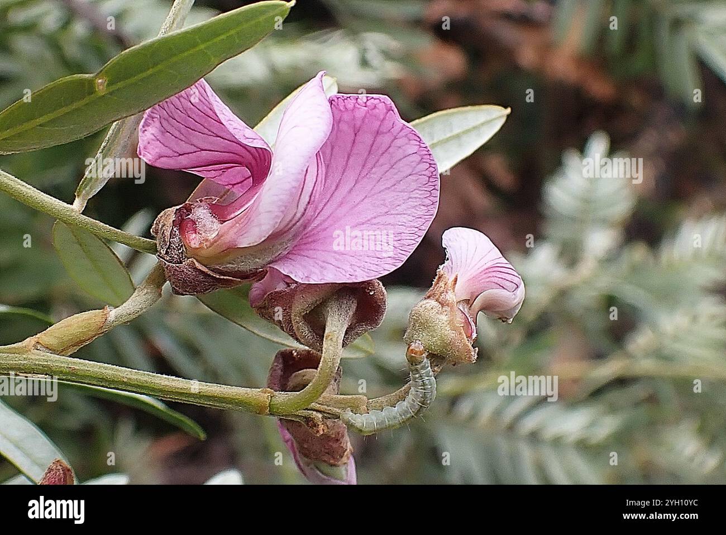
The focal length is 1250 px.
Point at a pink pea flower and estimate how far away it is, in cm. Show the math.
Pixel: (290, 190)
Edges: (140, 155), (436, 190)
Span in pixels = √((436 − 140)² + (190 − 155)²) = 298 px
Actual span ≈ 2.3 cm
Depth = focal length × actual span ÷ span in pixels = 1250 × 2.3 ÷ 298 = 9.6 cm
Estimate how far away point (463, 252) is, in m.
0.099
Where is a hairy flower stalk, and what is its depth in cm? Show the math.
Pixel: (96, 320)
Edges: (0, 348), (166, 282)
Span in pixels = √((166 − 0)² + (348 − 282)²) = 179 px
Actual span ≈ 1.4 cm
Depth = focal length × actual span ÷ span in pixels = 1250 × 1.4 ÷ 179 = 9.8 cm
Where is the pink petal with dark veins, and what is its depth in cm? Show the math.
Pixel: (363, 196)
Edges: (330, 281), (394, 106)
Span in pixels = √((394 − 330)² + (281 − 106)²) = 186 px
Actual span ≈ 1.4 cm
Depth = focal length × actual span ÷ span in pixels = 1250 × 1.4 ÷ 186 = 9.4 cm
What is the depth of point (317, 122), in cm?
9.1
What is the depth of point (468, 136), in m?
0.120
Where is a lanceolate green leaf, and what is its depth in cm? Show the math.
Pixel: (262, 327)
Edges: (196, 295), (369, 353)
Span in pixels = √((369 − 196)² + (353 − 295)²) = 182 px
Actual span ≈ 1.6 cm
Depth = focal length × actual span ÷ span in pixels = 1250 × 1.6 ÷ 182 = 11.0 cm
